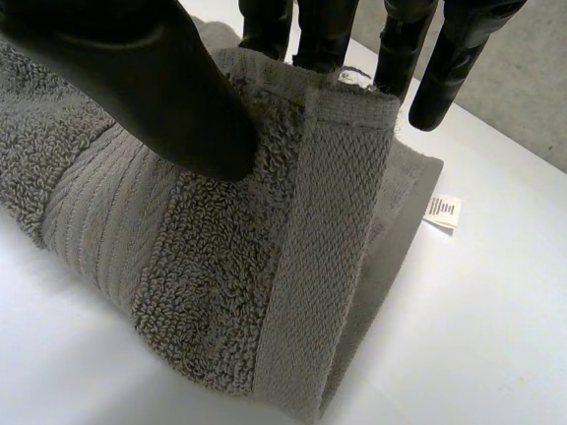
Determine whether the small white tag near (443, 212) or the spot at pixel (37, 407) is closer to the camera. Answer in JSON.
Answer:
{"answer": "spot at pixel (37, 407)"}
